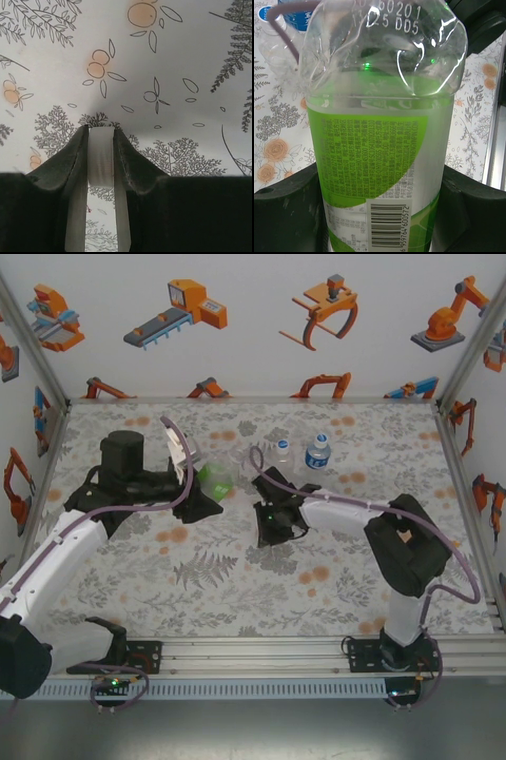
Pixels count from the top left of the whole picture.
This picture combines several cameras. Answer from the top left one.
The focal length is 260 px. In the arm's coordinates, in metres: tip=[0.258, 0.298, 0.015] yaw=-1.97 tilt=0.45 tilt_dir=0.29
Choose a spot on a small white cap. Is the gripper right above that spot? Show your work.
Small white cap: at (101, 162)
Spot straight below the gripper: (101, 132)
Offset right in the image ≈ 0.004 m
Offset up in the image ≈ -0.010 m
Image right, in the arm's axes = (cos(yaw), sin(yaw)) = (cos(-1.97), sin(-1.97)) = (-0.389, -0.921)
Image up, in the arm's axes = (-sin(yaw), cos(yaw)) = (0.921, -0.389)
Move = offset right × image right + offset up × image up = 0.004 × (-0.389, -0.921) + (-0.010) × (0.921, -0.389) = (-0.011, 0.000) m
Target = tip + move = (0.258, 0.298) + (-0.011, 0.000) = (0.247, 0.298) m
Distance to move = √((-0.011)² + 0.000²) = 0.011 m
Lined up (within 0.02 m)? 0.011 < 0.02, so yes
